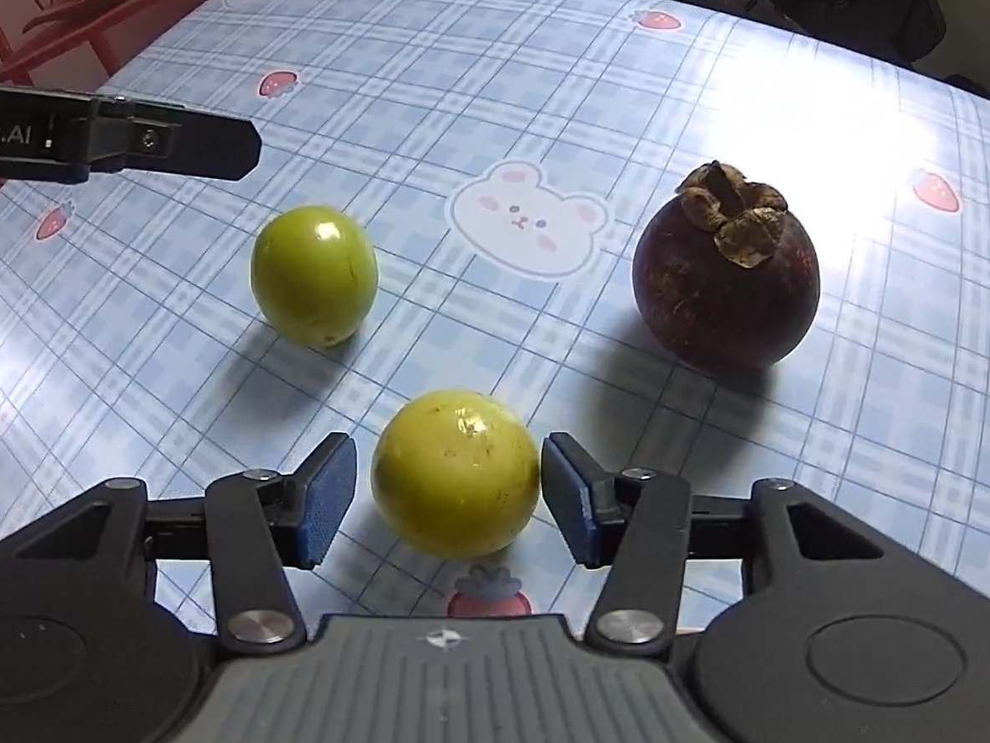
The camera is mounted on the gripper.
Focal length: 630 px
Operator: which way should the mangosteen seen at (727, 276) move sideways to be horizontally centered in the image? one word please.
Robot: left
Operator: Moving the mangosteen seen at (727, 276) horizontally to reach the yellow-green fruit seen at (455, 475): right or left?
Robot: left
Operator: Please say whether the green fruit seen at (315, 276) is narrow enough for gripper fingers that open to 0.92 inches. Return a boolean.
Robot: False
Operator: The yellow-green fruit seen at (455, 475) stays where it is. Does the green fruit seen at (315, 276) need to move up or down in the image to get there?
Robot: down
